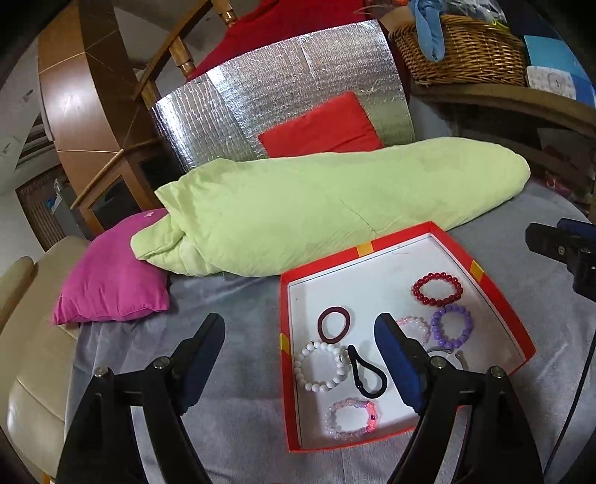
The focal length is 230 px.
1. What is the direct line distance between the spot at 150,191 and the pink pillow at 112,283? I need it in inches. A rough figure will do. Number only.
18
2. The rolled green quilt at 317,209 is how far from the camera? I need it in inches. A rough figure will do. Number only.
13
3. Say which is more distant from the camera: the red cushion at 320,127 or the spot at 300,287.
red cushion at 320,127
